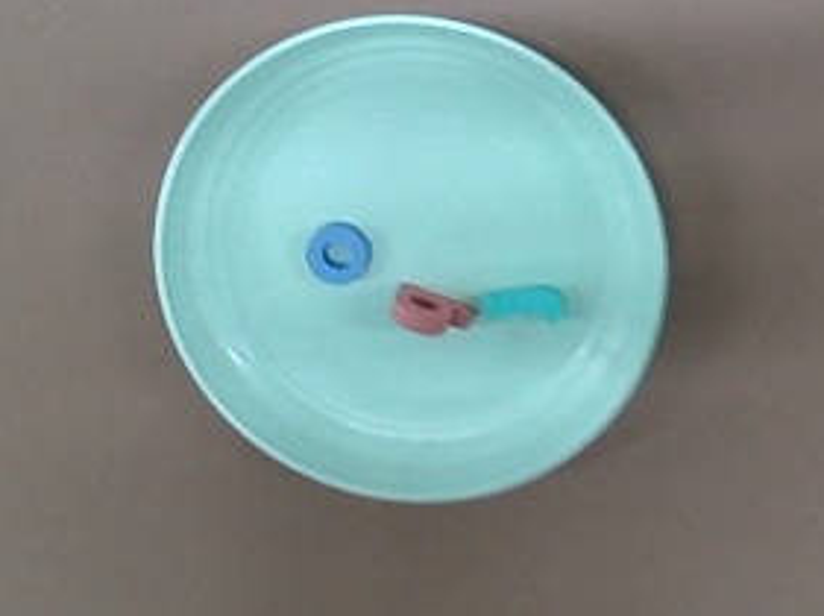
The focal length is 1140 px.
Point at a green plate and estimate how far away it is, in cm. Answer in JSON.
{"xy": [420, 130], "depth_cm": 44.5}
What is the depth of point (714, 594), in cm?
51.1
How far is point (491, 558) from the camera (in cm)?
50.7
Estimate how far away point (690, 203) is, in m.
0.46
